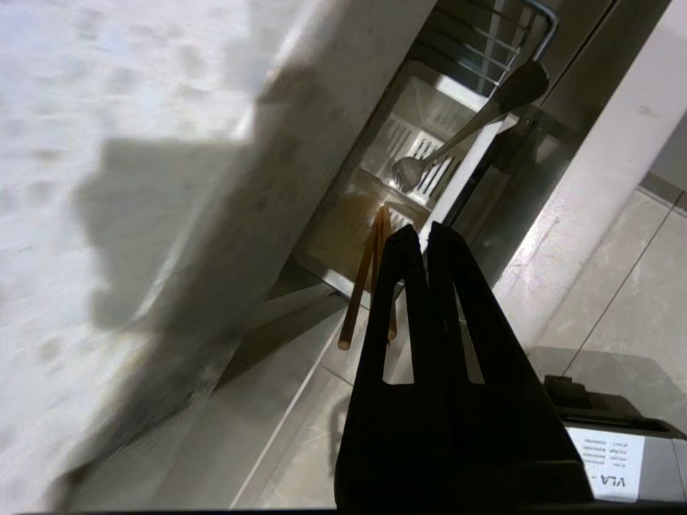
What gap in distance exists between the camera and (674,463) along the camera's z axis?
56.7 centimetres

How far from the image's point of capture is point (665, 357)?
0.791m

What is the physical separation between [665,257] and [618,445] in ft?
1.260

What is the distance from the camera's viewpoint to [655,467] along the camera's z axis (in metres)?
0.573

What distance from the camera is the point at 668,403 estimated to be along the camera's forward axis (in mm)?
795

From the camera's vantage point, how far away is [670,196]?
772mm

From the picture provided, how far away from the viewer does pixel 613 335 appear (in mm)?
815

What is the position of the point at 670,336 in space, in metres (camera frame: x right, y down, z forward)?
(0.594, 0.144, 0.786)

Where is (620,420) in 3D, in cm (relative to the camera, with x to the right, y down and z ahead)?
(38.9, 22.9, 61.3)

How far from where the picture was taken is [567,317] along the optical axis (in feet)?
2.741

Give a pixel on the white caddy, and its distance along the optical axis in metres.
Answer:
(388,136), 0.359 metres

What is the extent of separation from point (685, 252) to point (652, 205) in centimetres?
10.1

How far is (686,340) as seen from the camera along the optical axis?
77.9cm

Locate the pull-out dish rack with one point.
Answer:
[489,36]

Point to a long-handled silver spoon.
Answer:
(464,132)

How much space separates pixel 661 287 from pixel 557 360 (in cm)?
22.8
